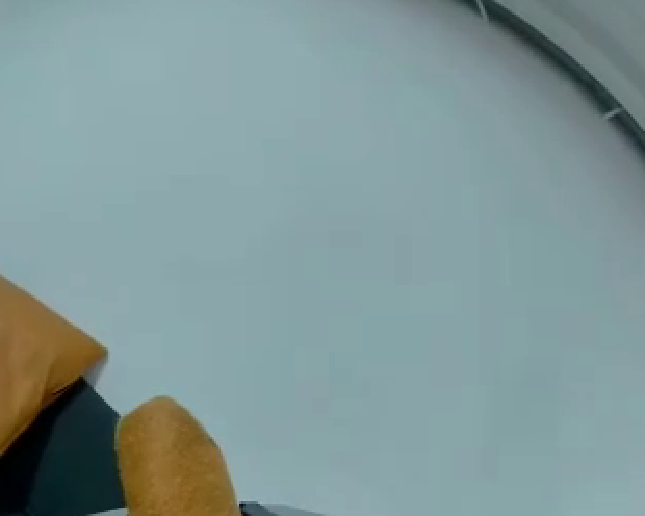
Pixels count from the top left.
Which lies at the greater depth: the surface at (209, 277) or the surface at (221, 444)? -> The surface at (209, 277)
I need to know if the surface at (115, 102) is closer than 40 cm to the camera. -> No
need distance the surface at (115, 102) to the surface at (390, 421)
(Unit: centimetres) -> 117.1 cm
Estimate how far the surface at (221, 444) lies from the surface at (444, 234) in the physical scene. (Unit: centimetres) -> 72.3 cm
Tell me: the surface at (444, 234) or the surface at (390, 421), which is nearer the camera? -> The surface at (390, 421)
how far away is the surface at (394, 225) from the surface at (152, 65)
(Unit: centimetres) -> 90.1 cm
